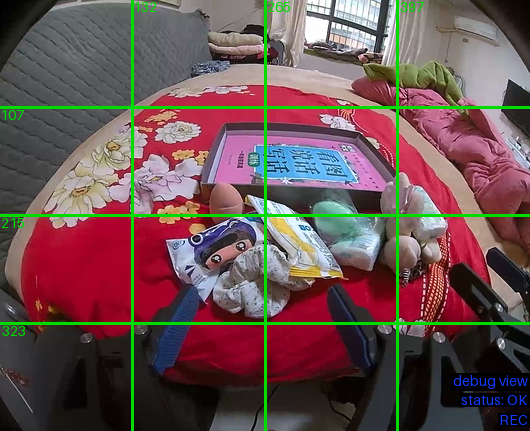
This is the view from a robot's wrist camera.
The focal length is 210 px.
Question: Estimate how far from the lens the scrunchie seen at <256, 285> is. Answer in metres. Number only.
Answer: 0.161

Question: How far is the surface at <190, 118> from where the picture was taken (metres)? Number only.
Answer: 0.460

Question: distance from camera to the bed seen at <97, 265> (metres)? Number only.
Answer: 0.175

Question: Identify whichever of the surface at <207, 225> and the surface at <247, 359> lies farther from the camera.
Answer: surface at <207, 225>

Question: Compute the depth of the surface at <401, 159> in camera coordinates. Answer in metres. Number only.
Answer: 0.417

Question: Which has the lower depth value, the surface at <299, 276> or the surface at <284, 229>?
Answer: surface at <299, 276>

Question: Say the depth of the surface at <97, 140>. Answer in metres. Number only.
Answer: 0.392

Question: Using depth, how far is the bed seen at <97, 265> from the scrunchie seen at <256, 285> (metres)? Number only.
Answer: 0.186

